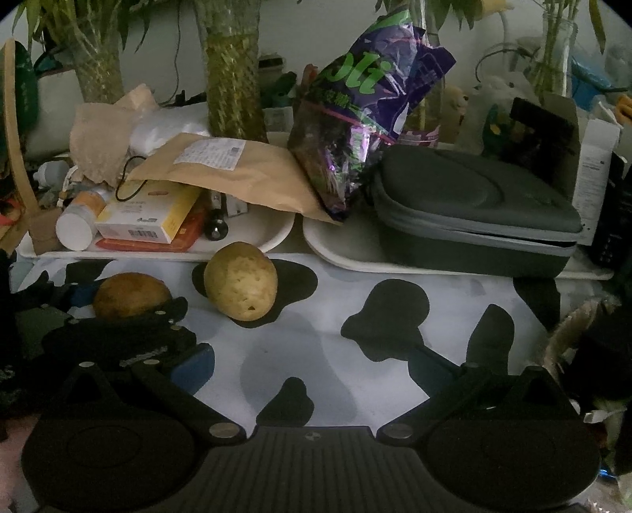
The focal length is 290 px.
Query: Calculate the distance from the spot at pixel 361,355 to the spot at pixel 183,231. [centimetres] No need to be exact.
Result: 22 cm.
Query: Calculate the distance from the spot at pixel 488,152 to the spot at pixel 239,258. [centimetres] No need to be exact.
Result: 34 cm.
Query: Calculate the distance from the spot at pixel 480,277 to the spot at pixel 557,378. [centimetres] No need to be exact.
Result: 12 cm.
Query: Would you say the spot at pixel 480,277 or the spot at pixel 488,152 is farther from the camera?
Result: The spot at pixel 488,152.
